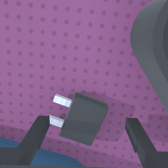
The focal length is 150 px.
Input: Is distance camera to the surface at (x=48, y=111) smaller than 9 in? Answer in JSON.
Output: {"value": true}
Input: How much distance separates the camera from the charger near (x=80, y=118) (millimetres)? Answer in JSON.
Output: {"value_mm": 130}
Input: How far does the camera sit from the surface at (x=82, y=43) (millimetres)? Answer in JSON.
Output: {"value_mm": 127}
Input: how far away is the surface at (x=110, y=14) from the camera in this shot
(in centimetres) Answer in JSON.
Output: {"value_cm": 11.9}
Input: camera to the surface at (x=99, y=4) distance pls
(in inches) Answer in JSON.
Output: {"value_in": 4.6}
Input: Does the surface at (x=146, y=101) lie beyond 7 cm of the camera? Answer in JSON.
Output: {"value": true}
